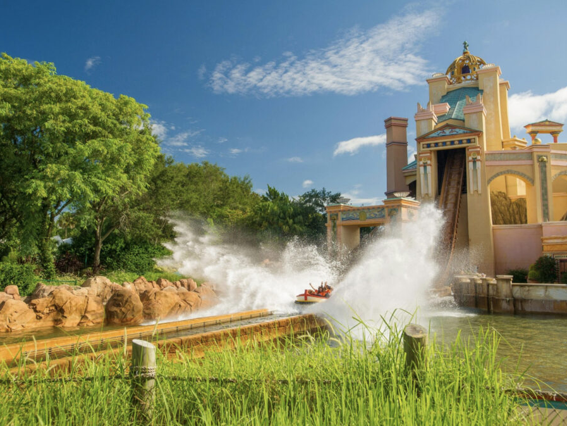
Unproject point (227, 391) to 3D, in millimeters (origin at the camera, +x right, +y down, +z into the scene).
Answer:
(-426, 1365, 3291)

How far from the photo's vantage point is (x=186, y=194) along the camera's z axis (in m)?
30.4

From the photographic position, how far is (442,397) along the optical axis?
308 cm

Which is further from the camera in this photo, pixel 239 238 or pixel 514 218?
pixel 239 238

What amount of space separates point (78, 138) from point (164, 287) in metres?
8.32

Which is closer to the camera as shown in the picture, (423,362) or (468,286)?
(423,362)

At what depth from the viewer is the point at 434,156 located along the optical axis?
2539 centimetres

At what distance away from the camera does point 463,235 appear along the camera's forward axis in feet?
82.2

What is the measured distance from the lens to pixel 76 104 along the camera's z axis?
63.9 feet

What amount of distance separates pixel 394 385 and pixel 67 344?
6.64 metres

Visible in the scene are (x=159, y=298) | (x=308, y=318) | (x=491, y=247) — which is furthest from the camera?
(x=491, y=247)

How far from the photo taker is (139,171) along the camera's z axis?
2319 cm

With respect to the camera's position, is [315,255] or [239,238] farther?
[239,238]

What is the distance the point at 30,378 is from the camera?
3.28m

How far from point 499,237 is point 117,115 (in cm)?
2157

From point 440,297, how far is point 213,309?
28.3 feet

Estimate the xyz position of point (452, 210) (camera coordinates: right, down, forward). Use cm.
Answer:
(915, -13, 2328)

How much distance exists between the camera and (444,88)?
3195cm

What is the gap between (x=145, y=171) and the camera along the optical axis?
77.0 ft

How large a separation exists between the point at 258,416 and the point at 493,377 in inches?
66.7

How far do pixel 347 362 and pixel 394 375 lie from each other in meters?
0.58

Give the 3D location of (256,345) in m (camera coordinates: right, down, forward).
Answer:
(-0.25, 1.27, 4.12)

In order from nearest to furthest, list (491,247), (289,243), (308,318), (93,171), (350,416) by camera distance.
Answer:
(350,416) < (308,318) < (93,171) < (491,247) < (289,243)
